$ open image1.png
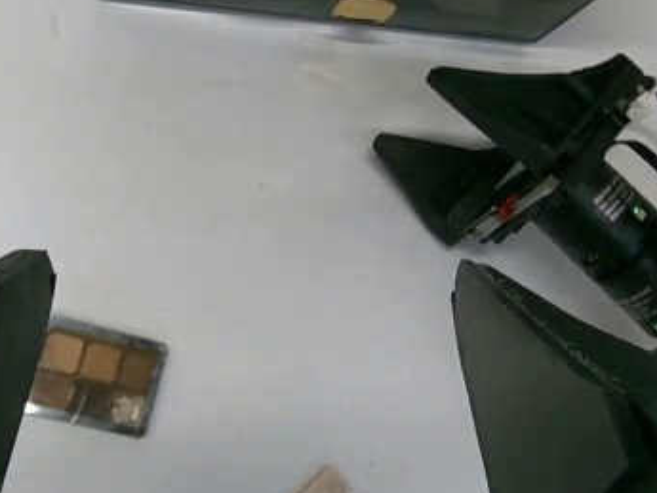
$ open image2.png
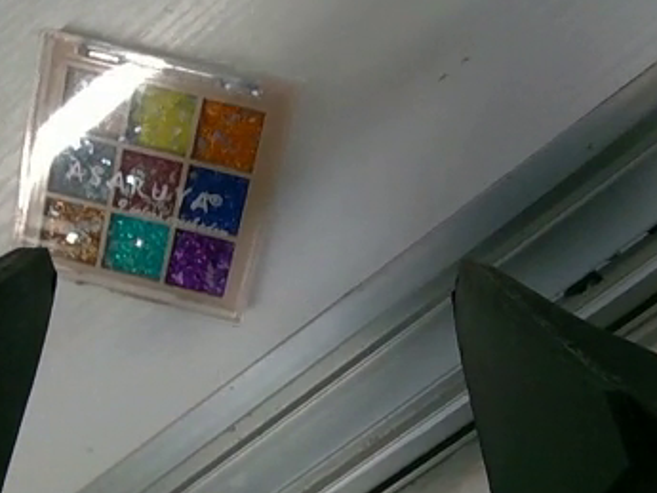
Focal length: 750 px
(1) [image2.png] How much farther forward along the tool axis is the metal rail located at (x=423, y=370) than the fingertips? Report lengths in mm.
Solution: 22 millimeters
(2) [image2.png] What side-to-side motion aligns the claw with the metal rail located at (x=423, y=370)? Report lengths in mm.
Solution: Right by 51 millimeters
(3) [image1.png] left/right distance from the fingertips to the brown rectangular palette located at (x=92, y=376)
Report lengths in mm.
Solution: Left by 93 millimeters
